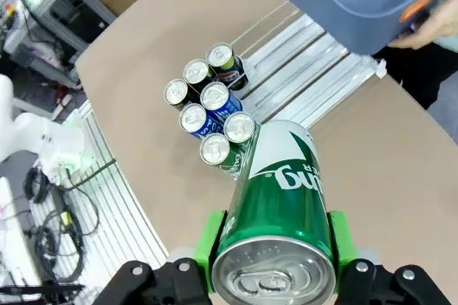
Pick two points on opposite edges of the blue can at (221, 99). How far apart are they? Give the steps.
Physical size ≈ 4.6 cm
Opposite edges: (210, 111), (230, 91)
Size in the image = √((230 - 210)² + (111 - 91)²) = 28 px
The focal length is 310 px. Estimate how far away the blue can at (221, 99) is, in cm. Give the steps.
Depth = focal length · physical size / size in the image = 310 · 4.6 / 28 = 50.9 cm
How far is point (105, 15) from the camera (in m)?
1.639
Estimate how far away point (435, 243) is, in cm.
50.1
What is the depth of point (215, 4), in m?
0.753
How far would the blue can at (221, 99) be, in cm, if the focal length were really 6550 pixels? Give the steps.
Depth = focal length · physical size / size in the image = 6550 · 4.6 / 28 = 1076.1 cm
